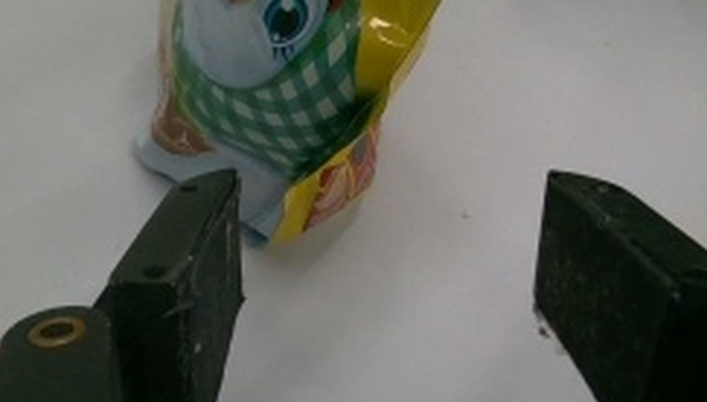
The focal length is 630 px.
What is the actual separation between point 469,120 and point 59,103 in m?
0.14

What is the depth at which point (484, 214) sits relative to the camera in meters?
0.21

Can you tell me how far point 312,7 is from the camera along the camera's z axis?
0.12 meters

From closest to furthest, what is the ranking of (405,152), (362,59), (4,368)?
(4,368), (362,59), (405,152)

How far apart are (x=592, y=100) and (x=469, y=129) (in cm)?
6.0

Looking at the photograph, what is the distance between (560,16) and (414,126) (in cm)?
9.8

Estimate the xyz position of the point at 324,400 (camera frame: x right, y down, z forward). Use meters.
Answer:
(-0.008, 0.054, 0.171)

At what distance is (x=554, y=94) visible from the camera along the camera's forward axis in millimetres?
251

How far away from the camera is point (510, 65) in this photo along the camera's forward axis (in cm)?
25.2

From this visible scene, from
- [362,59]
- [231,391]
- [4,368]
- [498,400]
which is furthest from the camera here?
[498,400]

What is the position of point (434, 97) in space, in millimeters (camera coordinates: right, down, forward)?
(29, -38, 233)

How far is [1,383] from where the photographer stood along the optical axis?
0.06m

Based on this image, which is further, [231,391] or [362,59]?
[231,391]

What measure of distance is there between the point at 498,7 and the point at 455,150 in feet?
0.26

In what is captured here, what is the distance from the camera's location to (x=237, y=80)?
13.0cm

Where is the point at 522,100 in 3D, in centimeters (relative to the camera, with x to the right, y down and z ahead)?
(6.4, -3.8, 24.5)

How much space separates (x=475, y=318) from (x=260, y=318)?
2.62 inches

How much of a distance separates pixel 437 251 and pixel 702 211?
0.11 m

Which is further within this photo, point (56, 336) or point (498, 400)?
point (498, 400)

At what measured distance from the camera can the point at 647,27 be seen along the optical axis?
0.29m

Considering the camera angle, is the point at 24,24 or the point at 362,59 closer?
the point at 362,59

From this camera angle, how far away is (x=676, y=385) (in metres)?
0.08

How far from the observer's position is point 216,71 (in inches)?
5.25
